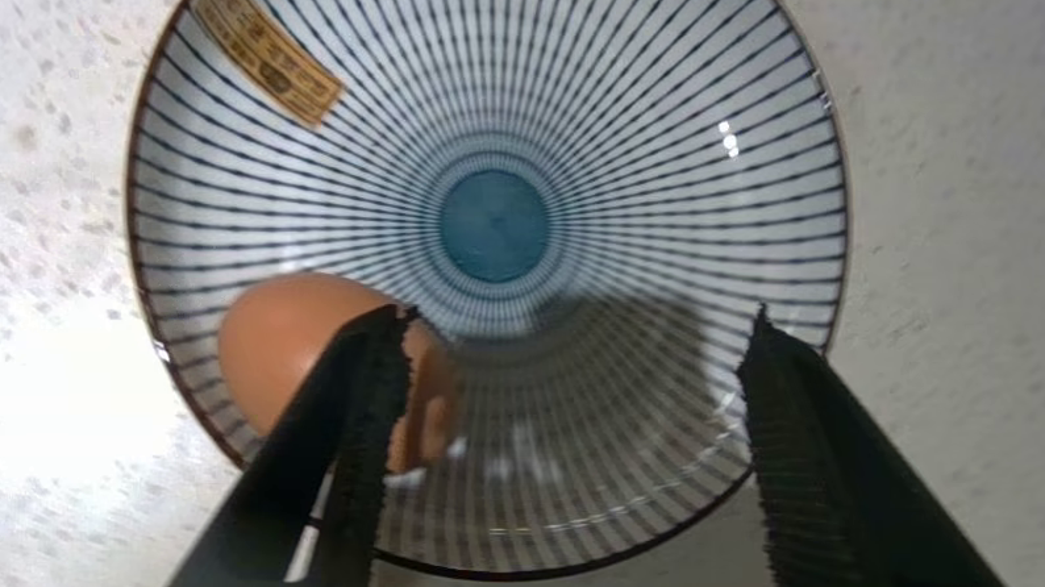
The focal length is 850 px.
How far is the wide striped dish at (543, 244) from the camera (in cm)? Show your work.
Physical span ≈ 18.0 cm
Opposite edges: (132, 244), (845, 244)
Apparent span = 845 − 132 = 713 px
Distance from the camera = focal length × physical span / apparent span = 850 × 18.0 / 713 = 21.5 cm
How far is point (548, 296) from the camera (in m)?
0.23
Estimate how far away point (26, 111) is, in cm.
21.4
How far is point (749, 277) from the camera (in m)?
0.23
